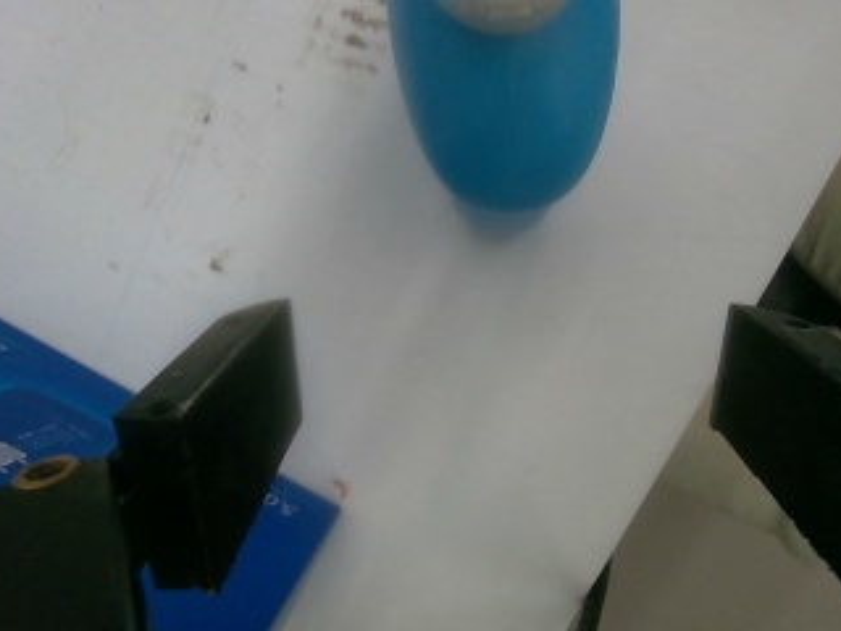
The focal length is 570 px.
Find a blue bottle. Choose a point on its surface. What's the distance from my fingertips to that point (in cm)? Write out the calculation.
Where the fingertips would meet: at (498, 353), depth ≈ 11.4 cm
Blue bottle: at (505, 69), depth ≈ 11.6 cm
Forward = object depth - fingertip depth = 11.6 - 11.4 = 0.2 cm
Right of the fingertips ≈ 0.2 cm
Down from the fingertips ≈ -5.8 cm
Total distance = √(forward² + right² + down²) = √(0.2² + 0.2² + (-5.8)²) = 5.8 cm
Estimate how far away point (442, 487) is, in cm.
30.5
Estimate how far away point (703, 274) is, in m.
0.286
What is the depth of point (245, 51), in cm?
28.8
